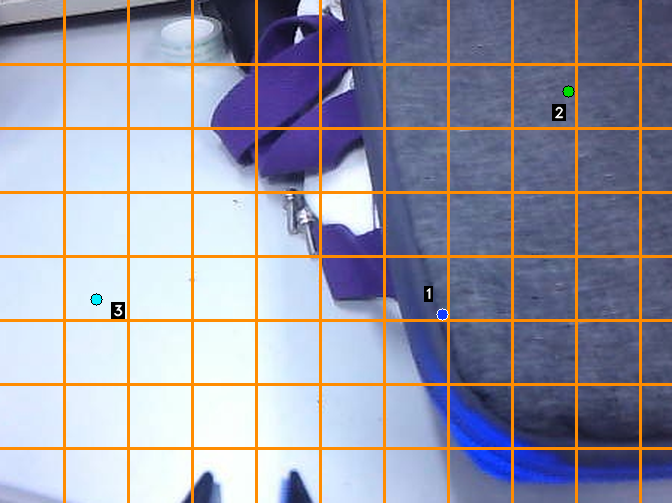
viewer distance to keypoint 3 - 29.2 cm
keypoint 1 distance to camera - 20.0 cm
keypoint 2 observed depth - 26.6 cm
